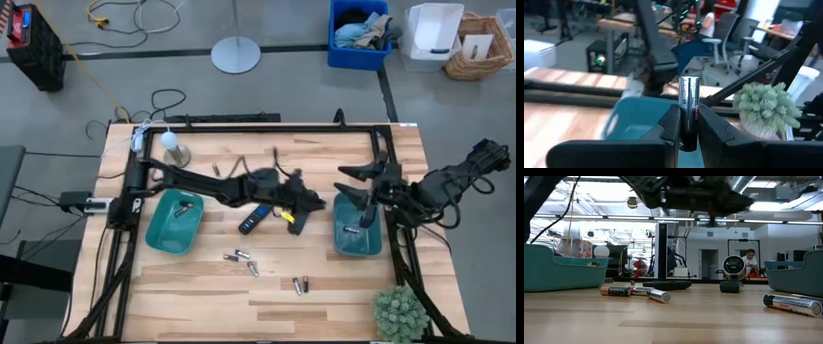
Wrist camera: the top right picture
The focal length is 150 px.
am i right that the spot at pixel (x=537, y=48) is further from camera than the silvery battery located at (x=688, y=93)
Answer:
yes
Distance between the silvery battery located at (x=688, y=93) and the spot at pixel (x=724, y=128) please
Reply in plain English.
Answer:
The estimated distance from the spot at pixel (x=724, y=128) to the silvery battery located at (x=688, y=93) is 3 centimeters.
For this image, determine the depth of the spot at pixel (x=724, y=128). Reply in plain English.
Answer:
The depth of the spot at pixel (x=724, y=128) is 7 centimeters.
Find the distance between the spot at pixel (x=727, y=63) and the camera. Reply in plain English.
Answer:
The spot at pixel (x=727, y=63) sits 315 centimeters from the camera.
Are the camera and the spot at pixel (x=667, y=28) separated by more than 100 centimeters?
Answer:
yes
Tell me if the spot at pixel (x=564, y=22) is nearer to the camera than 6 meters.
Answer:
yes
